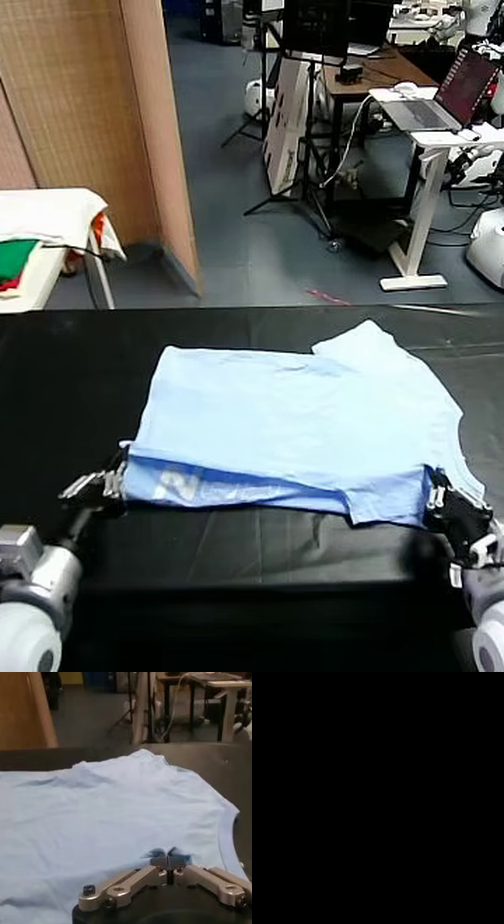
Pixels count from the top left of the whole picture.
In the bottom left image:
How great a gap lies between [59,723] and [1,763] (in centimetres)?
367.3

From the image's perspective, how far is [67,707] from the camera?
4910 mm

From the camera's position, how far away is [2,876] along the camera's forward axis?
0.938ft

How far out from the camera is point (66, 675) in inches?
240.43

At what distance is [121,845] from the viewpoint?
0.31 metres

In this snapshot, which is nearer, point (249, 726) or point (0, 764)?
point (0, 764)

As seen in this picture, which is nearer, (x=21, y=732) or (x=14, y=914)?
(x=14, y=914)

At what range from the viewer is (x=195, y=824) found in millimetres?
328

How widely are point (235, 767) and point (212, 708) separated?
351.9 centimetres

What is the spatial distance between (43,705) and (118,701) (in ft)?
12.74

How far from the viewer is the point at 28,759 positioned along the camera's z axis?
0.56 metres

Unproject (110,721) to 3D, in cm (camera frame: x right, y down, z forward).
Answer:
(-22.3, -112.5, 391.4)

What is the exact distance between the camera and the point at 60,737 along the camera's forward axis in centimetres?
346.0

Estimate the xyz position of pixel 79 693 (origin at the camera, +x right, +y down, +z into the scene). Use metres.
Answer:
(-1.018, -2.343, 6.030)

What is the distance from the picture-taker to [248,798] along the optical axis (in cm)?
37.6

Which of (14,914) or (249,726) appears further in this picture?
(249,726)

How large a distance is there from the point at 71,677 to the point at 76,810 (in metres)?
6.50
